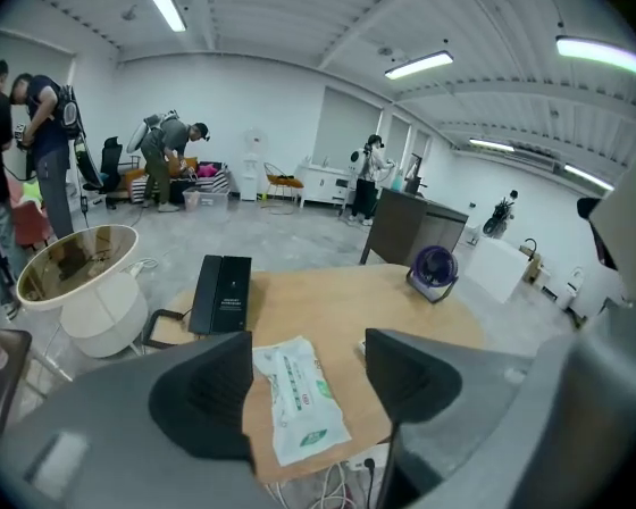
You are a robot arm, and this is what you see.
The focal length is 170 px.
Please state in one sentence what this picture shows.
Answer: The picture shows a wide-angle view from a gripper over a wooden table holding several items, with people working in a bright, white-walled room behind it.
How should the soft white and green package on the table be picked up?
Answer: Grip it gently across its narrower sides so that the contents are not crushed.
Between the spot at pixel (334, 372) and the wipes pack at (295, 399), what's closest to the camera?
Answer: the wipes pack at (295, 399)
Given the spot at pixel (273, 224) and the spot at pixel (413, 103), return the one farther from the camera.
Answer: the spot at pixel (413, 103)
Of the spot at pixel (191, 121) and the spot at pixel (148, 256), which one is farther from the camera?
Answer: the spot at pixel (191, 121)
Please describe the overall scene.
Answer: The setting is a bright indoor room with white walls, a grey floor and long ceiling lights. A light wooden table stands in the foreground between the gripper's dark fingers, with a white round table with a reflective top to its left. Several people wearing backpack-like equipment are occupied farther back, among chairs, cabinets and other furnishings.
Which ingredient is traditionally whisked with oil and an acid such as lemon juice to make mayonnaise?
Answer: Egg yolk
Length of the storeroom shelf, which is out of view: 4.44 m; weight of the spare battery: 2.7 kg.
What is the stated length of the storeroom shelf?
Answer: 4.44 m
